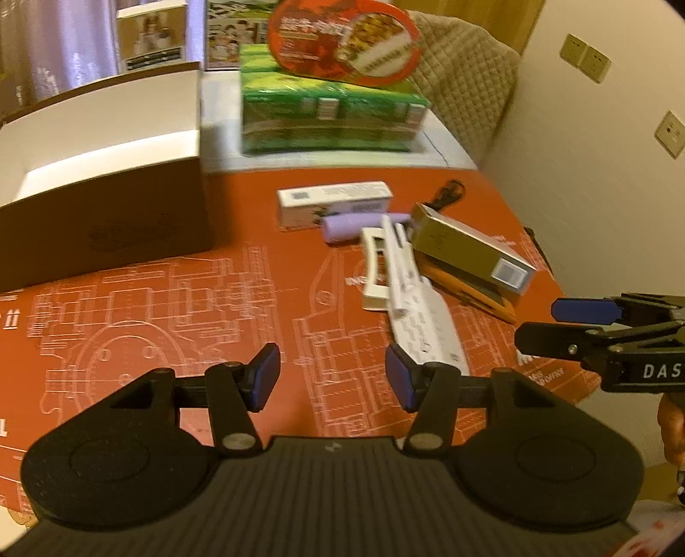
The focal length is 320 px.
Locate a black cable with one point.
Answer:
(448, 193)

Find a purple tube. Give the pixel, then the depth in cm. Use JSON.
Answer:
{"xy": [342, 226], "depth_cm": 33.3}

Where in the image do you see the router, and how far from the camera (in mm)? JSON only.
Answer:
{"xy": [423, 325], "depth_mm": 241}

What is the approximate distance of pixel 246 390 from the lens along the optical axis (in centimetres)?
9.5

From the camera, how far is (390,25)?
33.2 cm

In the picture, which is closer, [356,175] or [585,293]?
[356,175]

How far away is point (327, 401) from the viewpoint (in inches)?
9.78

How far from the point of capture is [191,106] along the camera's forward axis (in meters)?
0.391

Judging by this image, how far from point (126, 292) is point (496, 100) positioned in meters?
1.044

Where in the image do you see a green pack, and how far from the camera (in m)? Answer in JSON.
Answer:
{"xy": [329, 115], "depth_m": 0.388}

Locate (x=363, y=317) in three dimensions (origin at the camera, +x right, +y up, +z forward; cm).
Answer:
(2.8, -4.3, 30.1)

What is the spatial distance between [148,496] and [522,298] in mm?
407

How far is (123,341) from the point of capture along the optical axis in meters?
0.241

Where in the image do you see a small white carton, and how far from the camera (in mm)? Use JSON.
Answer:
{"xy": [334, 203], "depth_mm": 338}

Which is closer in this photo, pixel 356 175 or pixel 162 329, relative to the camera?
pixel 162 329

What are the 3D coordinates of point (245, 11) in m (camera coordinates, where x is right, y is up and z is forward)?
(-0.177, 0.524, 0.465)

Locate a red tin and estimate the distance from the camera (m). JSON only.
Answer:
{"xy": [342, 38], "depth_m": 0.345}

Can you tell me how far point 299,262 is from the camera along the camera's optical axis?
32.5 centimetres

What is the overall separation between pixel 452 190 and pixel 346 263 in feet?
0.448

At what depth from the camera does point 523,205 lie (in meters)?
0.912

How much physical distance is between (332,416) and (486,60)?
0.953 m

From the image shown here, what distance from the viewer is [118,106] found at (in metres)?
0.334

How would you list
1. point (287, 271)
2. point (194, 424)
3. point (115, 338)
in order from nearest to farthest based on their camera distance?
point (194, 424), point (115, 338), point (287, 271)
